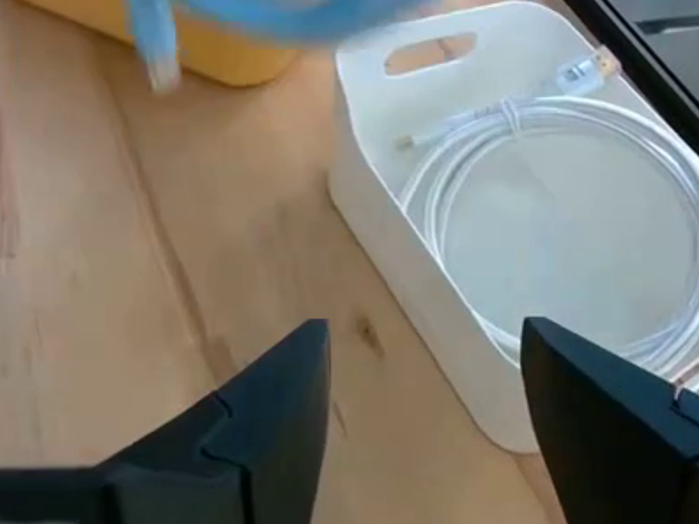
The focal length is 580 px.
Give me the depth of the white bin @ <565, 239>. [meters] Leave out the unit.

0.312

In this picture, how far from the camera is the spot at pixel <590, 96> (meters)? Leave out the unit.

0.270

Determine the distance from the white bin @ <565, 239> to the spot at pixel <590, 96>. [meters] Leave out the unit.

0.080

How far is the spot at pixel <503, 315> to the spot at pixel <275, 470> (meters)? Leave out the unit.

0.229

I want to know how far the spot at pixel <370, 395> is from the camera. [meters] Leave out the unit.

0.252

Quick one: the spot at pixel <432, 496> or the spot at pixel <503, 315>, which is farther out from the camera?

spot at pixel <503, 315>

